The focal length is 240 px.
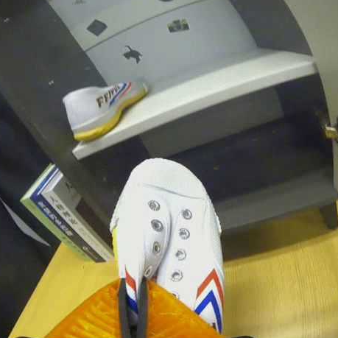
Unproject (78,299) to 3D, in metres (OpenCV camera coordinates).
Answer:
(-0.182, 0.313, 0.409)

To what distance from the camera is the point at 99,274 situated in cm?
45.0

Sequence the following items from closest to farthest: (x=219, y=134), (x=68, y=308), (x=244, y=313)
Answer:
1. (x=244, y=313)
2. (x=68, y=308)
3. (x=219, y=134)

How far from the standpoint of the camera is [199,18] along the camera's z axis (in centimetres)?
40.3

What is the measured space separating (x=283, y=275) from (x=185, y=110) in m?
0.305

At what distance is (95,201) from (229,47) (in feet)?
1.407

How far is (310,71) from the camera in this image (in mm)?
232

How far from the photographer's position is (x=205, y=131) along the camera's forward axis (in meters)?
0.552

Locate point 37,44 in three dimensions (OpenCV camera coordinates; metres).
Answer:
(-0.209, -0.248, 0.310)

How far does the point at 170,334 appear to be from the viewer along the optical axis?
0.077 meters

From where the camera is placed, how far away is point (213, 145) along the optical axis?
54.4 centimetres

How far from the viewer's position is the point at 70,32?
424 millimetres

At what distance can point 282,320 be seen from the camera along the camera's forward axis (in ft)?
0.802

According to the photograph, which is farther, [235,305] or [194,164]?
[194,164]

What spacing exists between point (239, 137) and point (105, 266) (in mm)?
438

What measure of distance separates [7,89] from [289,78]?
1.100 ft

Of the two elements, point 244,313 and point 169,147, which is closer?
point 244,313
